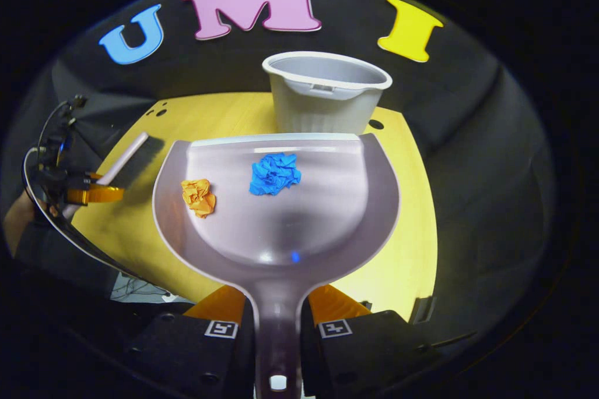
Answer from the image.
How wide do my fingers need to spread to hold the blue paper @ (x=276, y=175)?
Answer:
4.1 cm.
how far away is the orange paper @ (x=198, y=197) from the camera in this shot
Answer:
15.7 cm.
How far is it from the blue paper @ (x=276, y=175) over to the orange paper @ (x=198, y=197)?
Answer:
7.2 cm.
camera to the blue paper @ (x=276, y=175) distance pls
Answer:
15.7 cm.
